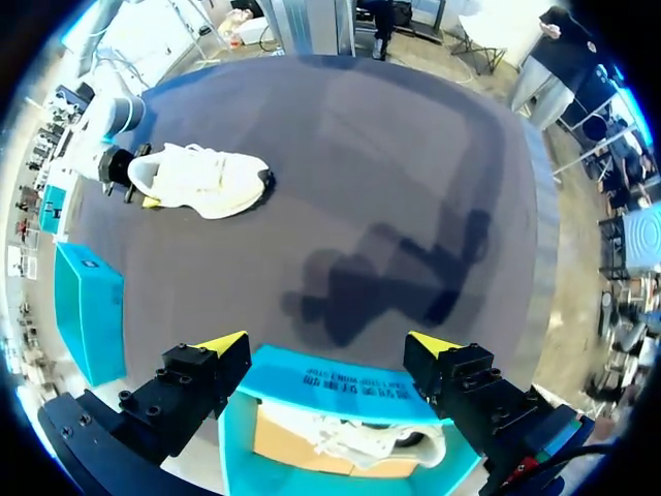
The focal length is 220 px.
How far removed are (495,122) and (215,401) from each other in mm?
638

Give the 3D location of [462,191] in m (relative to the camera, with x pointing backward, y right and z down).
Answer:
(-0.325, 0.237, -0.109)

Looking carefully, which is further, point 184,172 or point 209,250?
point 209,250

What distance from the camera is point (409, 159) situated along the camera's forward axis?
1.102ft

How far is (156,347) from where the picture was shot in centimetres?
33.3

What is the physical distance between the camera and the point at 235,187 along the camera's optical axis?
11.33 inches

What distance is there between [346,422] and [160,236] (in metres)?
0.471

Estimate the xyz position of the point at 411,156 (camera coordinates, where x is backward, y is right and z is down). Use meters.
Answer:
(-0.336, 0.144, -0.169)

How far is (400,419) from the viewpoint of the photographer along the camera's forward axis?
17.1 centimetres

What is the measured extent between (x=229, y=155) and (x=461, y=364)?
0.352m

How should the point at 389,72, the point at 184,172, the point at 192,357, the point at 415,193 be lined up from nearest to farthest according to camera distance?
the point at 192,357 → the point at 184,172 → the point at 415,193 → the point at 389,72

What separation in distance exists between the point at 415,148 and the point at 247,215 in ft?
1.040

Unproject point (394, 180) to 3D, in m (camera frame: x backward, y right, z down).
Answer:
(-0.334, 0.107, -0.119)

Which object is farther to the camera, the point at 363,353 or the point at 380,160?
the point at 380,160

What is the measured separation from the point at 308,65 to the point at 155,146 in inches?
17.14

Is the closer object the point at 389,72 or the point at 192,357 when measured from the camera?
the point at 192,357

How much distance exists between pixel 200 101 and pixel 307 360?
0.625m

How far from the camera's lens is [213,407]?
61 millimetres

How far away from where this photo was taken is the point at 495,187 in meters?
0.322

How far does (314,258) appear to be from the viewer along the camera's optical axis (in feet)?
1.082

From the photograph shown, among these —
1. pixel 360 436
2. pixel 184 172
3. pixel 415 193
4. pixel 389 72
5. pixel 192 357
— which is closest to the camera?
pixel 192 357

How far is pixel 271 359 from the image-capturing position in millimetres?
274

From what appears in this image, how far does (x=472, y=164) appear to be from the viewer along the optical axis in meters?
0.329
